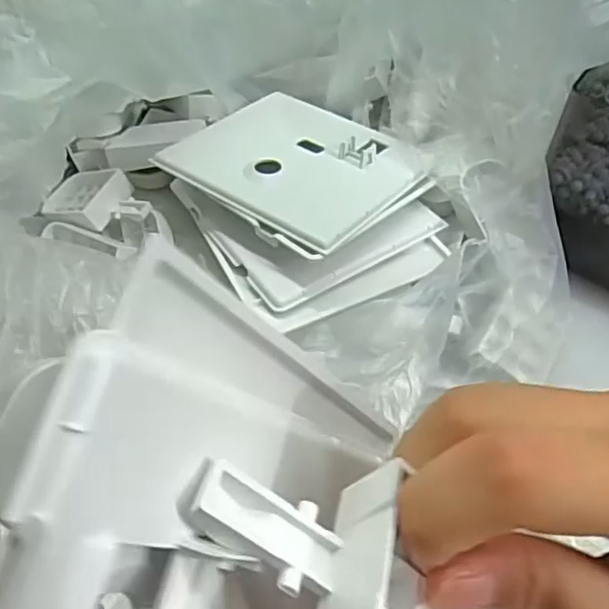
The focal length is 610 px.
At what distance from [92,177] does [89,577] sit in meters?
0.435

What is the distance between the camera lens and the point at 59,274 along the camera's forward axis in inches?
14.01

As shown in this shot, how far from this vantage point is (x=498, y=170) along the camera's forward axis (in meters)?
0.410

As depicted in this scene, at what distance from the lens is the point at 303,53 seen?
0.503 m

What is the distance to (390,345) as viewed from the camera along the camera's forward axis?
33.8 centimetres

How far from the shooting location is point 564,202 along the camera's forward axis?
40.4 cm

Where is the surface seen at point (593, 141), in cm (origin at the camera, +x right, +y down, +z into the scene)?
(20.8, -11.8, 44.1)

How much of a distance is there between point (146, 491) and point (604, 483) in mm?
88

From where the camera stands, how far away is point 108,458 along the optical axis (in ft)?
0.362

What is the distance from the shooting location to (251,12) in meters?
0.469

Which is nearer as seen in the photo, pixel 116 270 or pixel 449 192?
pixel 116 270

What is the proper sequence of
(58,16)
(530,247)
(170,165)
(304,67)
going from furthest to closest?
(304,67)
(170,165)
(530,247)
(58,16)

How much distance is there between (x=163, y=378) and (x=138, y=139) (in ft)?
1.330

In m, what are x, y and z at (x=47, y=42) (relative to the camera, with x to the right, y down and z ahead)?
(-0.133, -0.136, 0.317)

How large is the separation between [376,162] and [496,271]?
0.111 m

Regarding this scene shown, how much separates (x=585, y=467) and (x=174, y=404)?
0.082 m

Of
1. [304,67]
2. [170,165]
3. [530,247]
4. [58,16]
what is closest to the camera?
[58,16]

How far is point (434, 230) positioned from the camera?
411 mm

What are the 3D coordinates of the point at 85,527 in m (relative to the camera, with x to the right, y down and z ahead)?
(-0.038, 0.039, 0.107)

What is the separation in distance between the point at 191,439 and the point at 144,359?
2.2cm

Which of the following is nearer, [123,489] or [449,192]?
[123,489]

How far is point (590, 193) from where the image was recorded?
39.6 centimetres

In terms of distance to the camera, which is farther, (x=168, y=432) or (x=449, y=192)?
(x=449, y=192)
